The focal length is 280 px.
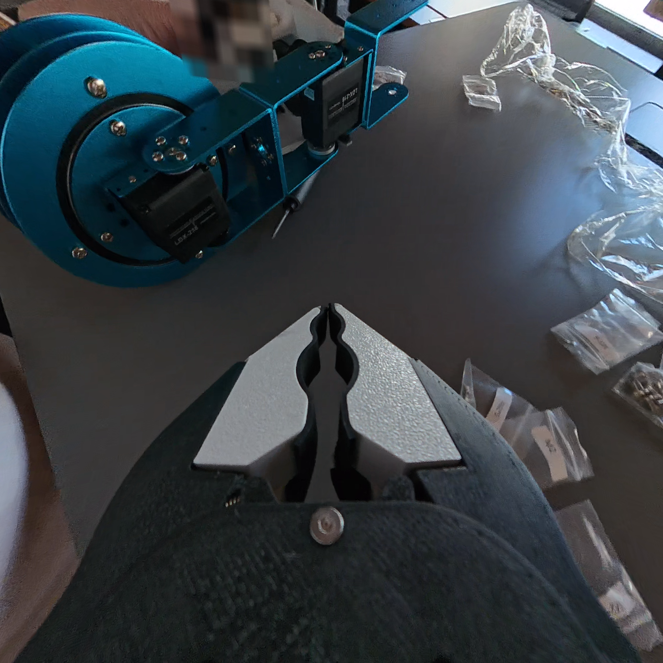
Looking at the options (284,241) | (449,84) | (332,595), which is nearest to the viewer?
(332,595)

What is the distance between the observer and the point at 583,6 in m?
1.508

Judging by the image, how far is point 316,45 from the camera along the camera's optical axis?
156 millimetres

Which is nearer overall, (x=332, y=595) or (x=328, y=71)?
(x=332, y=595)

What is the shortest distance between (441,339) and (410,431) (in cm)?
14.0

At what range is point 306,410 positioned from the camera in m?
0.078

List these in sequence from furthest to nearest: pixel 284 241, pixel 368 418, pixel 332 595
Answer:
pixel 284 241 → pixel 368 418 → pixel 332 595

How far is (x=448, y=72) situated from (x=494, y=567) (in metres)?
0.476

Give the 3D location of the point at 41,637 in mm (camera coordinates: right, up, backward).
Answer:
(-43, -46, -41)

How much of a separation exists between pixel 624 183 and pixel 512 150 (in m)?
0.108

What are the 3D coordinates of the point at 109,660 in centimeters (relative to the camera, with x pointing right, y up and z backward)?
(-3.0, -4.4, -3.7)

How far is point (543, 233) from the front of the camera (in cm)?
24.6

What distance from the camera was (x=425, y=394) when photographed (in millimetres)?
82

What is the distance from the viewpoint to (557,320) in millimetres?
211

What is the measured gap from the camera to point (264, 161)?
0.168m

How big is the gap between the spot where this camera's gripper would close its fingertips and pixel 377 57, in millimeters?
379

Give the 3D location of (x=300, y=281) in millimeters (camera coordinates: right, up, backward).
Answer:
(-23, 37, -208)

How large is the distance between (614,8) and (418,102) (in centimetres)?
358.1

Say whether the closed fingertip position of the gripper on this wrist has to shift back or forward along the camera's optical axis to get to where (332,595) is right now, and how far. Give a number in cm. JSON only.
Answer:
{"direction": "back", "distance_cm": 11.1}

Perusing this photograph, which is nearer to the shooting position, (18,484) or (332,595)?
(332,595)

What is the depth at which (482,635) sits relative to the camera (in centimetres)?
3.9

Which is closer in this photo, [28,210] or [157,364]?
[28,210]

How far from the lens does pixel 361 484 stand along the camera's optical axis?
0.157m

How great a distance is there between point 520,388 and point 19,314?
33.4cm

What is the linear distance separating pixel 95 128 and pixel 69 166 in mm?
19

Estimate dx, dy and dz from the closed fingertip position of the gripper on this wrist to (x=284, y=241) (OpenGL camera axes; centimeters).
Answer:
(-3.6, 5.8, -6.8)

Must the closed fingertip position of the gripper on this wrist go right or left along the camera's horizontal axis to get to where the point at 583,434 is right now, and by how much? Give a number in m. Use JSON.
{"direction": "right", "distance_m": 0.163}
